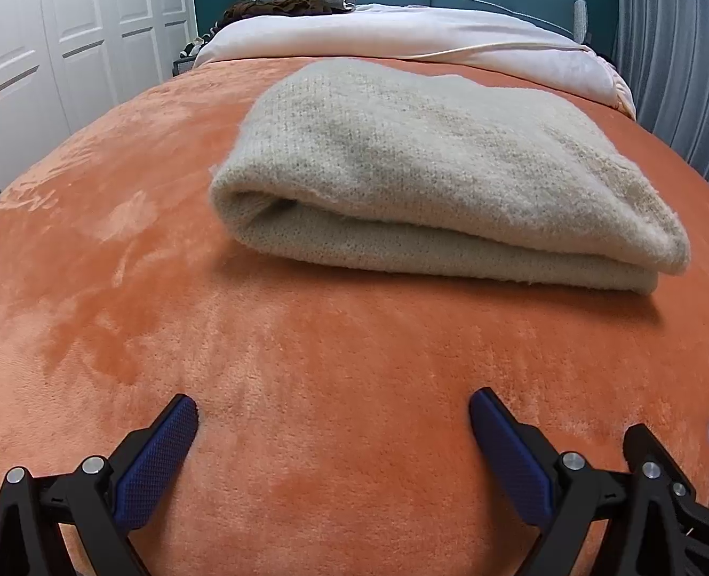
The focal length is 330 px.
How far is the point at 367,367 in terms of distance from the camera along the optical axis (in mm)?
116

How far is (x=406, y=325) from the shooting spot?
0.129 meters

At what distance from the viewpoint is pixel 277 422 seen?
0.327 feet

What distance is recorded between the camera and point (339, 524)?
78mm

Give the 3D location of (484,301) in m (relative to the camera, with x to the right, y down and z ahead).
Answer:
(0.059, 0.006, 0.140)

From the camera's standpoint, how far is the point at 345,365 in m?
0.116

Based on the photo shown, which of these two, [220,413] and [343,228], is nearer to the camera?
[220,413]

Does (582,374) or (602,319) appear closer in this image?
(582,374)

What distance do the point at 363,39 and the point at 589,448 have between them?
3.374 feet

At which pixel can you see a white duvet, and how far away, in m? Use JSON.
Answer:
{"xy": [412, 36], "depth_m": 0.753}

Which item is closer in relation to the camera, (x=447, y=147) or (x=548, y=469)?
(x=548, y=469)

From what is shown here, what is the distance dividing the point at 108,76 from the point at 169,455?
65.61 inches

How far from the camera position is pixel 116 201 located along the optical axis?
0.194m

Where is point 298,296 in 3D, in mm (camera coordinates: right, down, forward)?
(-24, 3, 138)

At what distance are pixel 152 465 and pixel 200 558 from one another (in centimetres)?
3.3

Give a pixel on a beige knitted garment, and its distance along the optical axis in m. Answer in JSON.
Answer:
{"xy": [437, 175], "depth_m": 0.118}

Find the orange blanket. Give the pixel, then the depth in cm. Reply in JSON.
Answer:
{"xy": [277, 351], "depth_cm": 11.8}

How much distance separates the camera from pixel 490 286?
147mm

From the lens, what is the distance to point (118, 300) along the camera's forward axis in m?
0.130

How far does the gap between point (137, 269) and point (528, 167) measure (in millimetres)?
195
